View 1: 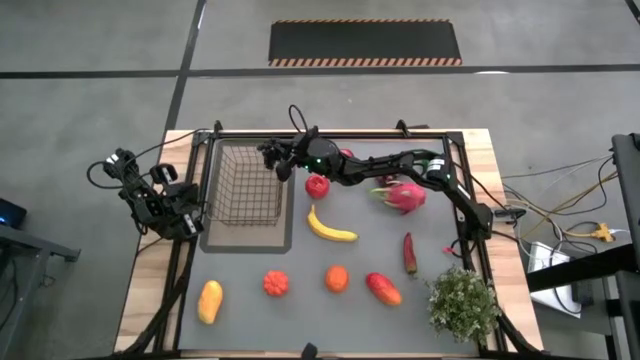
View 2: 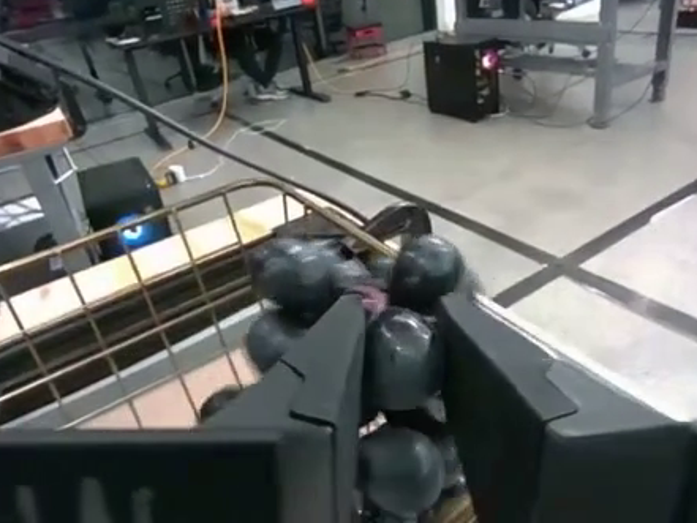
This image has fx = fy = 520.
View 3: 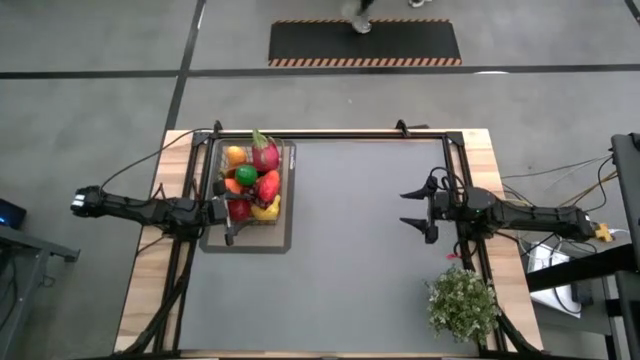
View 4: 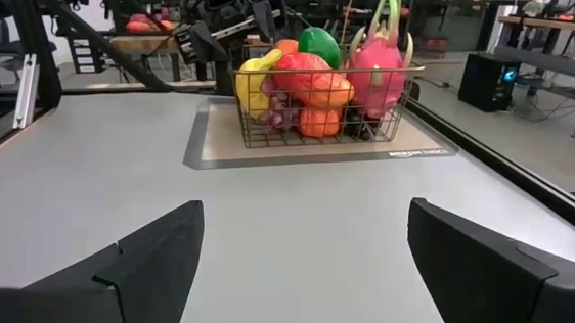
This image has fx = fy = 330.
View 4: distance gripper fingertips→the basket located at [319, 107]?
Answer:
38.9 centimetres.
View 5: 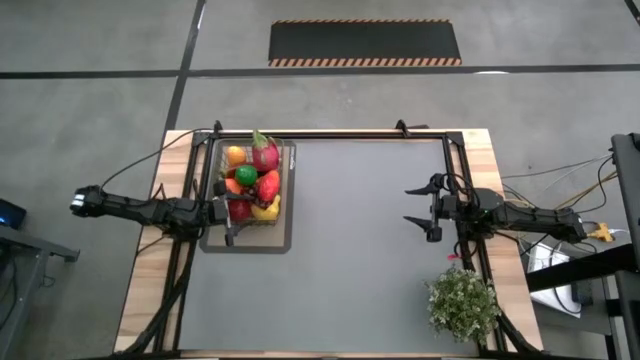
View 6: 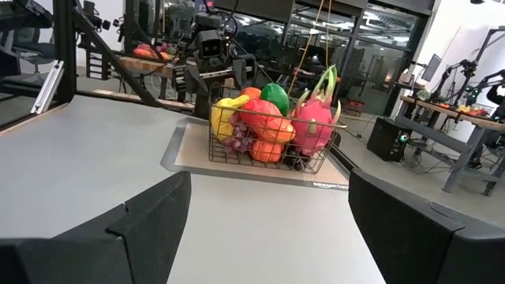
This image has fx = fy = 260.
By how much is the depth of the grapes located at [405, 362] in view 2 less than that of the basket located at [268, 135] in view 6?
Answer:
40.1 centimetres.
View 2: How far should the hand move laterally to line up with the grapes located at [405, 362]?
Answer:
0.3 centimetres left.
